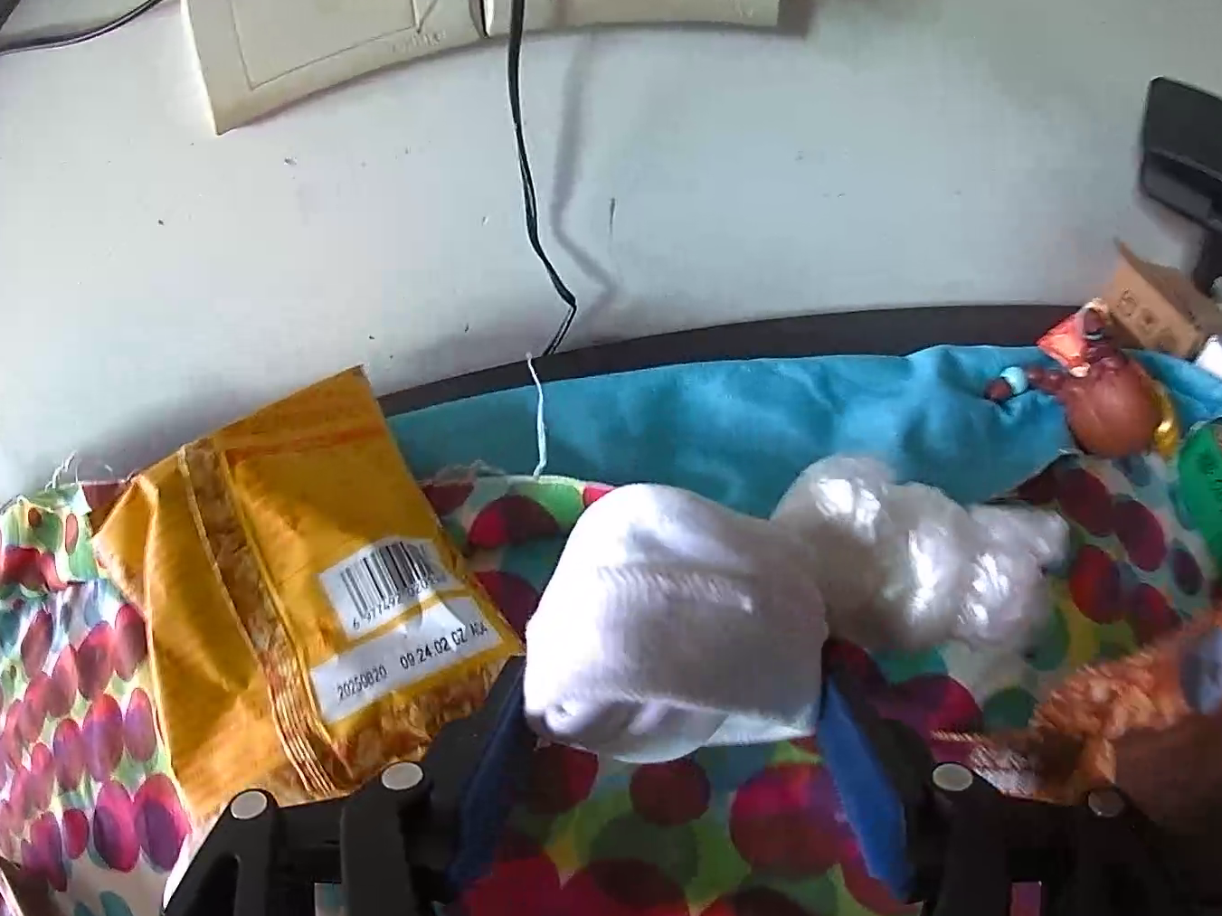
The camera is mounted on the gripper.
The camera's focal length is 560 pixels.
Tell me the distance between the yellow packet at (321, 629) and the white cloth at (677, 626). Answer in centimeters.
Straight line: 8.8 centimeters.

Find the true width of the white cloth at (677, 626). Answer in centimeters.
5.5 centimeters wide.

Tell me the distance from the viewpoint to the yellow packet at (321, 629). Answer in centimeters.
The camera is 11.2 centimeters from the yellow packet at (321, 629).

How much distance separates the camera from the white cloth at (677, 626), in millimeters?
93 millimeters.

